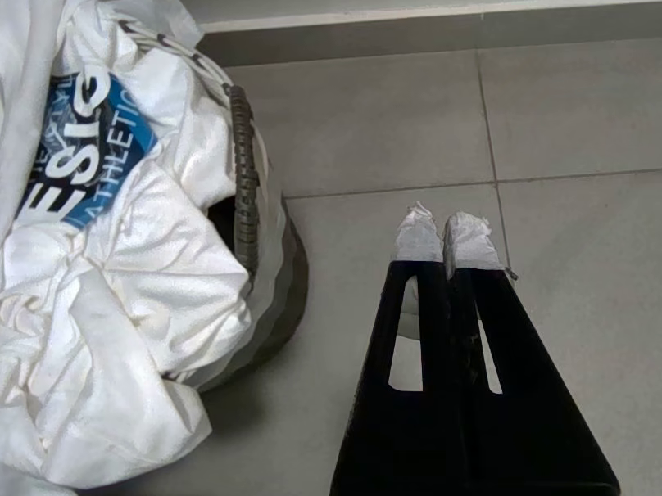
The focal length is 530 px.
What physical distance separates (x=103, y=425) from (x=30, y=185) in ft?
0.714

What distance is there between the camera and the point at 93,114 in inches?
17.90

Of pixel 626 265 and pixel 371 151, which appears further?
pixel 371 151

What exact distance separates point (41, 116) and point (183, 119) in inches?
4.90

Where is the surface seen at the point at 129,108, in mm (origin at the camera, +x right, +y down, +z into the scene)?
(-161, -114, 454)

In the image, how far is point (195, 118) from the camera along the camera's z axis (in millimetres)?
430

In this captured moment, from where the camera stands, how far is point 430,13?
0.750 m

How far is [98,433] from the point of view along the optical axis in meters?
0.338

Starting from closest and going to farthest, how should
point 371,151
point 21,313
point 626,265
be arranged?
1. point 21,313
2. point 626,265
3. point 371,151

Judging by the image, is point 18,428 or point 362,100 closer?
point 18,428

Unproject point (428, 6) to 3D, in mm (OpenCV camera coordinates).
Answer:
(142, -350, 750)

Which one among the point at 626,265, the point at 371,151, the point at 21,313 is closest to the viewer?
the point at 21,313

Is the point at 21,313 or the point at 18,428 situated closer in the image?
the point at 18,428

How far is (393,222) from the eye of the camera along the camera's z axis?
2.447 ft

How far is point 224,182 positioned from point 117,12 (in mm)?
186

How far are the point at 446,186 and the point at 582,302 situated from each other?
247mm

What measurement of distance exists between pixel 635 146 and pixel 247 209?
0.623 m

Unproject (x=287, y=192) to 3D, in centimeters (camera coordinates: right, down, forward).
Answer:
(-5.9, -8.1, 78.1)

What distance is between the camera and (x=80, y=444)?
33.6 cm

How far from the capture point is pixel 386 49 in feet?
2.668

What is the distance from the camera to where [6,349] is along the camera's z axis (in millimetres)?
394

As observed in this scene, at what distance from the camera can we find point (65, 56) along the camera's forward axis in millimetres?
473

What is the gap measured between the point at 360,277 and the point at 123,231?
376 millimetres
